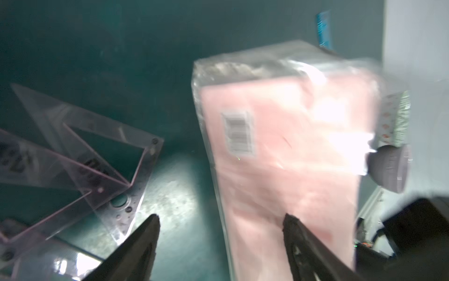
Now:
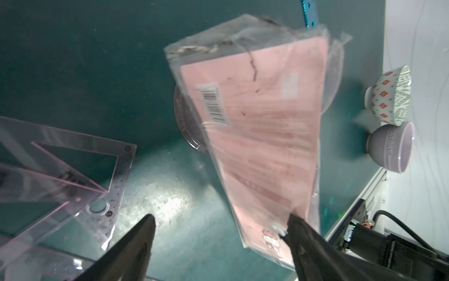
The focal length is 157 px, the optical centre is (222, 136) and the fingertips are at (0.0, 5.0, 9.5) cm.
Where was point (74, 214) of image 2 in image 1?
[94, 206]
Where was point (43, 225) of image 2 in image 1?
[62, 216]
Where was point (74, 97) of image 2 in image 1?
[110, 82]
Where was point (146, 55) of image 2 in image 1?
[182, 51]
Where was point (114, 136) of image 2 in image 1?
[143, 127]
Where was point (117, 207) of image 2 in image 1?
[137, 203]
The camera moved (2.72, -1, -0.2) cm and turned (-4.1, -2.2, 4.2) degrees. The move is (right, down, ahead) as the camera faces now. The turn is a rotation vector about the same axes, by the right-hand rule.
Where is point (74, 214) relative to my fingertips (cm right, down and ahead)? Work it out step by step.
In image 1: (94, 206)
Lens distortion: small
Without the rotation = (94, 206) rotated by (4.1, 2.2, -4.2) degrees = (112, 199)
Parallax in x = 112 - 74 = 38 px
Pixels from centre = 112 - 222 = -110 px
Depth = (focal length * move right - pixels from centre * move ahead) / parallax = (157 * 2.72 - (-110) * (-0.2)) / 38 = (427.04 - 22) / 38 = 405.04 / 38 = 10.7 cm
Right of the camera ~ -10.1 cm
Down from the camera ~ 5.0 cm
Offset = (right, down, depth) - fingertips = (-10.1, 5.0, 10.7) - (0.0, 5.0, 9.5) = (-10.1, 0.0, 1.2) cm
Would the fingertips close on that exact spot? no
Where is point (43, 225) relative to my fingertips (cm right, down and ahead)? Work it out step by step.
In image 1: (62, 216)
Lens distortion: small
Without the rotation = (62, 216) rotated by (4.1, 2.2, -4.2) degrees = (84, 210)
Parallax in x = 84 - 43 = 41 px
Pixels from centre = 84 - 222 = -138 px
Depth = (focal length * move right - pixels from centre * move ahead) / parallax = (157 * 2.72 - (-138) * (-0.2)) / 41 = (427.04 - 27.6) / 41 = 399.44 / 41 = 9.7 cm
Right of the camera ~ -11.1 cm
Down from the camera ~ 5.2 cm
Offset = (right, down, depth) - fingertips = (-11.1, 5.2, 9.7) - (0.0, 5.0, 9.5) = (-11.1, 0.2, 0.2) cm
Would the fingertips close on that exact spot? no
